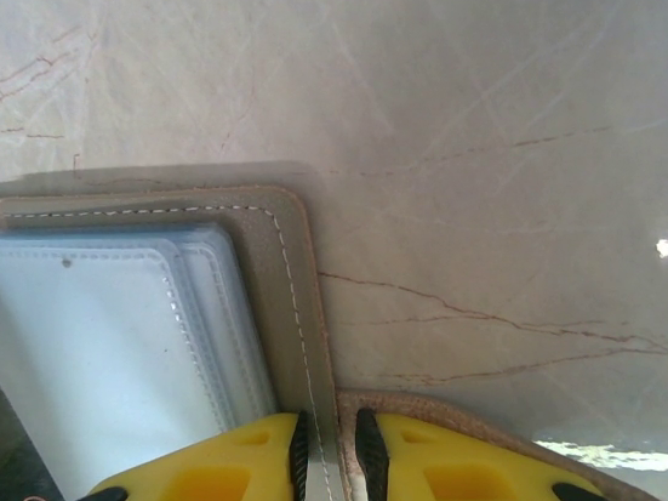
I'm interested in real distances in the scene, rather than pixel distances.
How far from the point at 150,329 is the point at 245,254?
2.2cm

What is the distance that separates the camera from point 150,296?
7.8cm

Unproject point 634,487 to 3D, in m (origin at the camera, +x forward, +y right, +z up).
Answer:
(0.080, 0.051, -0.040)

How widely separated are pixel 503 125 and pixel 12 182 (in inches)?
3.47

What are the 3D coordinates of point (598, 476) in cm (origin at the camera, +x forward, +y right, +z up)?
(7.9, 4.4, -3.8)

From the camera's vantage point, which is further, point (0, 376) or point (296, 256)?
point (0, 376)

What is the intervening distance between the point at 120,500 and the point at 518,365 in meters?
0.061

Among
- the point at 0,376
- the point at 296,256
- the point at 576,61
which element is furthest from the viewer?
the point at 0,376

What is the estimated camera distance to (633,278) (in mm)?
66

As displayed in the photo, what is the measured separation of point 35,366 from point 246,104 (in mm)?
68

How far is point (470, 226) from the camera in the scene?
2.73 inches

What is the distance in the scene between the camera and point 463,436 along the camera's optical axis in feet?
0.250

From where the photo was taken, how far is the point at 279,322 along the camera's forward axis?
8.1 cm

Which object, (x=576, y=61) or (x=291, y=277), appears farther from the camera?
(x=291, y=277)

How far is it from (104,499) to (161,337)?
2.7 cm

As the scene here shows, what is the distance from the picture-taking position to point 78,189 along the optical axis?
0.283 ft

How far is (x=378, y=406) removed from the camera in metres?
0.088

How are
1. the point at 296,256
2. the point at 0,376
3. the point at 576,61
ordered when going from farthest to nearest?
the point at 0,376, the point at 296,256, the point at 576,61

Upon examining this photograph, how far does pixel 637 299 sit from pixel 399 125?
0.137ft

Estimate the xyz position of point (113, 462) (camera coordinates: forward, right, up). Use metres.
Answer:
(0.103, -0.048, -0.047)

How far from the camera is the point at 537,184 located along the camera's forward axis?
0.212 ft

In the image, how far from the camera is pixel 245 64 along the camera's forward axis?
6.8 cm

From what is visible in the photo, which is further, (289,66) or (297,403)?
(297,403)
